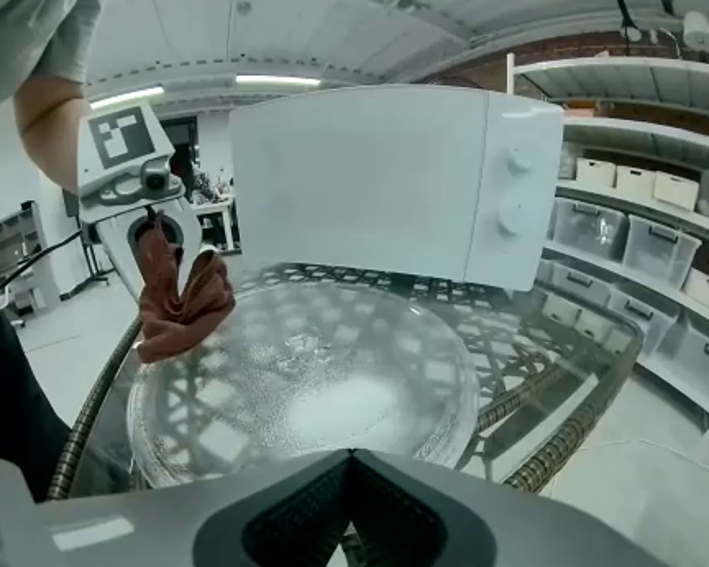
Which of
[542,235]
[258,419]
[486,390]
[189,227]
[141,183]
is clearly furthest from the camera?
[542,235]

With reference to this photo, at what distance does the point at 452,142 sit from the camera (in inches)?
10.75

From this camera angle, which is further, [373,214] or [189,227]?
[373,214]

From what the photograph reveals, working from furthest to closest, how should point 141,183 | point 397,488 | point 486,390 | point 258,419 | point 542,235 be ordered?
point 542,235 > point 141,183 > point 486,390 > point 258,419 > point 397,488

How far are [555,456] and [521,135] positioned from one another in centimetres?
32.0

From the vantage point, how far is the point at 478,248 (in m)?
0.30

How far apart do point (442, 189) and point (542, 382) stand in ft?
0.79

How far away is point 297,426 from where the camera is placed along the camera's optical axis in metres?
0.13

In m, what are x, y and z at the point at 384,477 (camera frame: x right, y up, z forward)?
(0.011, -0.066, 0.069)

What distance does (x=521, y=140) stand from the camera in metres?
0.25

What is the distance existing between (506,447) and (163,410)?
0.743 feet

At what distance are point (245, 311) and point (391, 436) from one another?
191 millimetres

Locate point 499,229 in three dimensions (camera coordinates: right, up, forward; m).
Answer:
(0.181, 0.073, 0.288)

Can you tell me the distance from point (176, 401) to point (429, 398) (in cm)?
18.0

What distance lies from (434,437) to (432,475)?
0.234 ft

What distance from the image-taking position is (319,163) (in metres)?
0.33

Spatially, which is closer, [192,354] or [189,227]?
[192,354]

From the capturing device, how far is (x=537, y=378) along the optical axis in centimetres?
17.4

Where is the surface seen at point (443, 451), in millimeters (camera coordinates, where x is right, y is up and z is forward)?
(53, -96, 119)

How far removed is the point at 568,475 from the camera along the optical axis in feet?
0.31

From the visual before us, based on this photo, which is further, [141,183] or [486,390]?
[141,183]

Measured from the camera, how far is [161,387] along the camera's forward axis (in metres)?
0.15

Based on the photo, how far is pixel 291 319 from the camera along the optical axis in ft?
0.79
